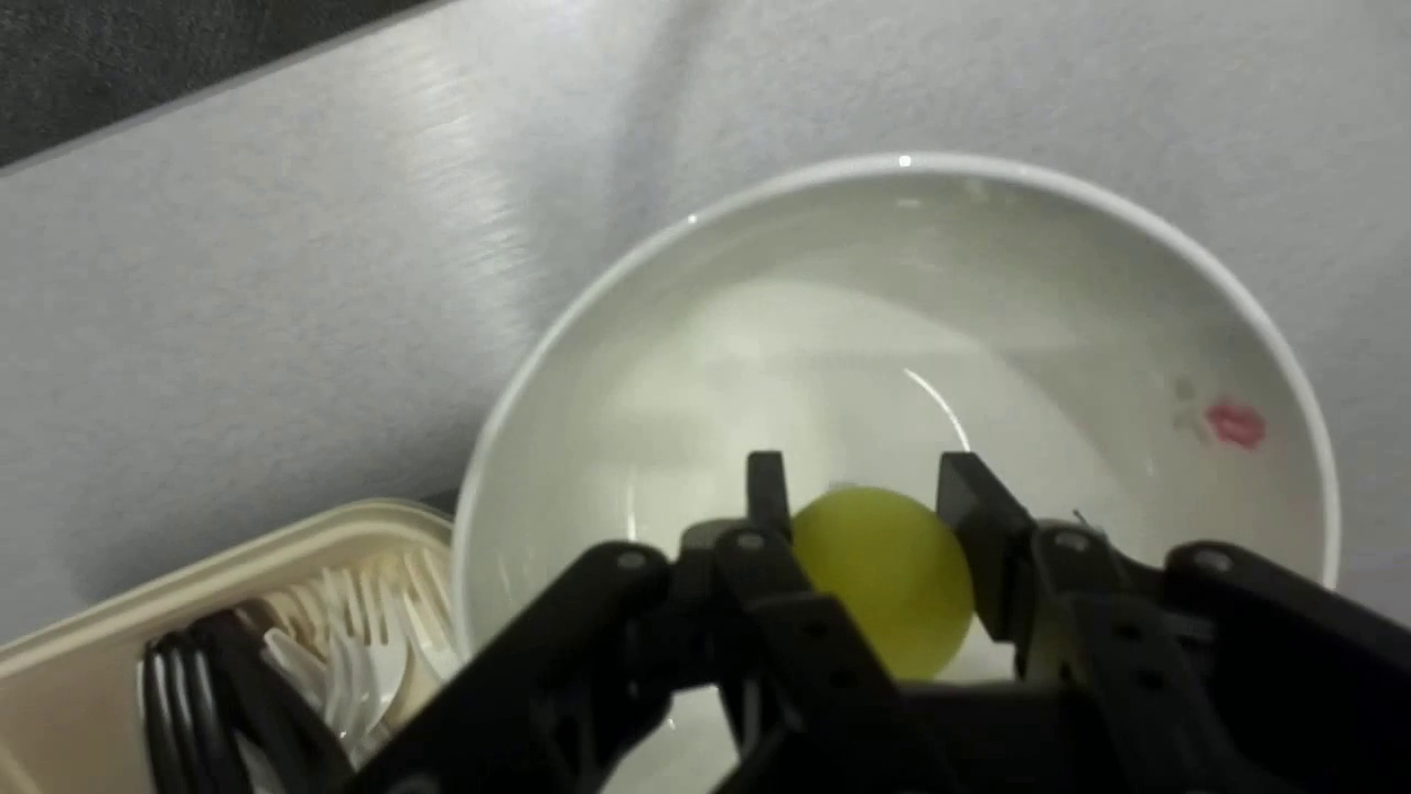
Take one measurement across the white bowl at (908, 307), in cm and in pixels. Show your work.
Physical size ≈ 14.7 cm
Opposite edges: (491, 417), (1293, 356)
Apparent size = √((1293 - 491)² + (417 - 356)²) = 804 px
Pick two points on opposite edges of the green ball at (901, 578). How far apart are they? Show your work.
Physical size ≈ 3.7 cm
Opposite edges: (827, 493), (960, 646)
Apparent size = √((960 - 827)² + (646 - 493)²) = 203 px
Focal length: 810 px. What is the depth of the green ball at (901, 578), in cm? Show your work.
Depth = focal length · physical size / apparent size = 810 · 3.7 / 203 = 14.8 cm
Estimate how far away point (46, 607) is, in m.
0.251
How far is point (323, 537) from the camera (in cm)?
18.8
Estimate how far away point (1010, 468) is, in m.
0.224
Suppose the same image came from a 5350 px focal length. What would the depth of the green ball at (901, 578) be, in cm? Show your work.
Depth = focal length · physical size / apparent size = 5350 · 3.7 / 203 = 97.5 cm
